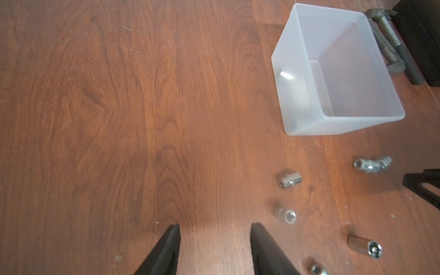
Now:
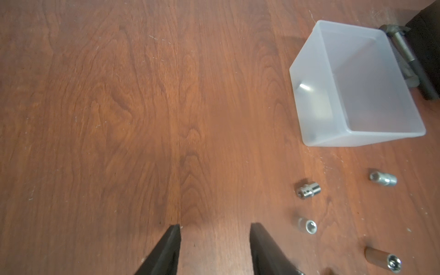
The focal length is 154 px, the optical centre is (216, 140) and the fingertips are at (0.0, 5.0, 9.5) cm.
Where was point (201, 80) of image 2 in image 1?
[178, 72]
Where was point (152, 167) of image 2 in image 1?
[126, 162]
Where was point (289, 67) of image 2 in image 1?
[271, 56]
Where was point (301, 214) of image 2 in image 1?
[282, 204]
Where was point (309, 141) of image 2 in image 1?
[291, 130]
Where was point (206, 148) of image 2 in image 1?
[184, 141]
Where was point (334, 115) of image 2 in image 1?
[311, 102]
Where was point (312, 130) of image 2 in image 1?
[293, 119]
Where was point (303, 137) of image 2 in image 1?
[285, 127]
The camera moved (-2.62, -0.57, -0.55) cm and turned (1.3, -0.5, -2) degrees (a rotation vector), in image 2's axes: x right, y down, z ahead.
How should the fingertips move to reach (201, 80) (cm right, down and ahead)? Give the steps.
Match in image 1: (178, 72)
Lens distortion: small
With the camera's turn undone = (178, 72) rotated by (-1.3, 0.5, 2) degrees = (182, 75)
Shift in x = 182 - 201 = -19 px
Pixels from centre = 182 - 216 = -34 px
Depth = (focal length * move right - pixels from centre * move ahead) / shift = (154 * (-2.62) - (-34) * (-0.55)) / (-19) = (-403.48 - 18.7) / (-19) = -422.18 / (-19) = 22.2 cm
Right of the camera: about -2.3 cm
Down from the camera: about -8.0 cm
Offset = (right, down, depth) - fingertips = (-2.3, -8.0, 22.2) - (0.0, 5.0, 9.5) = (-2.3, -13.0, 12.7) cm
Between the fingers? no
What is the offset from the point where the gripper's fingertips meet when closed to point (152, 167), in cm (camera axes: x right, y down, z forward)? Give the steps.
Match in image 1: (126, 162)
Lens distortion: small
With the camera's turn undone = (126, 162) rotated by (-1.3, 0.5, 2) degrees = (127, 162)
Shift in x = 127 - 152 = -25 px
Pixels from centre = 127 - 216 = -89 px
Depth = (focal length * move right - pixels from centre * move ahead) / shift = (154 * (-2.62) - (-89) * (-0.55)) / (-25) = (-403.48 - 48.95) / (-25) = -452.43 / (-25) = 18.1 cm
Right of the camera: about -7.6 cm
Down from the camera: about 3.0 cm
Offset = (right, down, depth) - fingertips = (-7.6, 3.0, 18.1) - (0.0, 5.0, 9.5) = (-7.6, -2.0, 8.6) cm
Between the fingers? no
